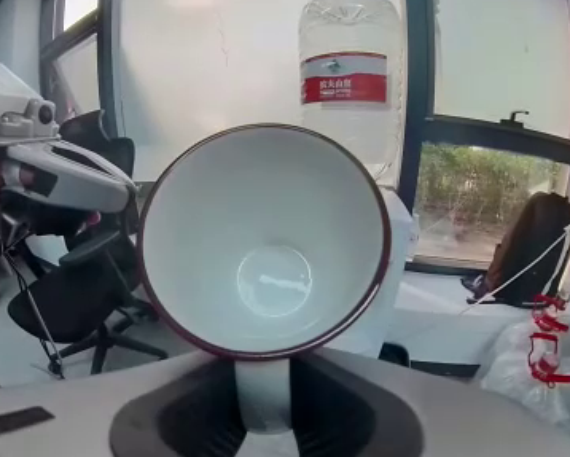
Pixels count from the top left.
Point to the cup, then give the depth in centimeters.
(266, 242), 10.5 cm
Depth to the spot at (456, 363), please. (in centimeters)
90.0 cm
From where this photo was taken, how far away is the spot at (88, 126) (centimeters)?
81.3 cm
